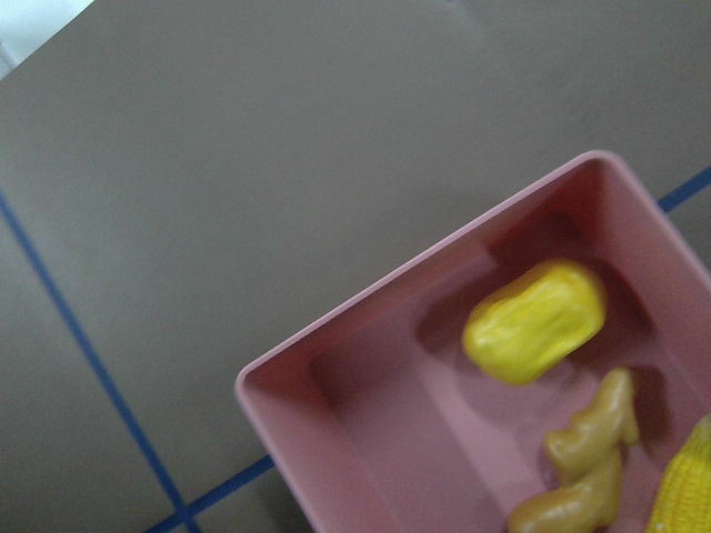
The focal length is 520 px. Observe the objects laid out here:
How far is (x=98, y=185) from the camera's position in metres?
0.424

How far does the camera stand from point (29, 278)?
16.97 inches

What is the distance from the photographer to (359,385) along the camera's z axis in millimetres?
372

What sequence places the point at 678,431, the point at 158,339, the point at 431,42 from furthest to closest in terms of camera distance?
the point at 158,339, the point at 431,42, the point at 678,431

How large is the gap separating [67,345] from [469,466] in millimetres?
329

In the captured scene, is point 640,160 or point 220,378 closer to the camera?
point 640,160

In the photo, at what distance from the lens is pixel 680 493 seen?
1.021 feet

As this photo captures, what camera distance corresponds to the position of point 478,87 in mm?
372

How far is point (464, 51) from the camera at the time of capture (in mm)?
375

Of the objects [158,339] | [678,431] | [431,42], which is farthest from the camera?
[158,339]

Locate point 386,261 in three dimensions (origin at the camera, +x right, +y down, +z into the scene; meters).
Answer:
(0.022, -0.006, 0.379)

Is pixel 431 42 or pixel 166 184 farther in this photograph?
pixel 166 184

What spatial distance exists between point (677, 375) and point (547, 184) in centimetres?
17.1

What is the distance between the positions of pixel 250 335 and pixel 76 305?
0.152m

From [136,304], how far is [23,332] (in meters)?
0.106

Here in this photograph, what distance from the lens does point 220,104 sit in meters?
0.408

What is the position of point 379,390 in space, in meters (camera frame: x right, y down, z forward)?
(0.017, 0.086, 0.369)

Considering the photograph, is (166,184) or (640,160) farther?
(166,184)

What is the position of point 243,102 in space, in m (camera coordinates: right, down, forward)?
(-0.088, -0.131, 0.404)

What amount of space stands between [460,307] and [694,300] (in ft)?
0.459

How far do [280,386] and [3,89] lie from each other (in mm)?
365

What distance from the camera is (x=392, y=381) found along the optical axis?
0.368 meters

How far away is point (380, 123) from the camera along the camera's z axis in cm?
38.4
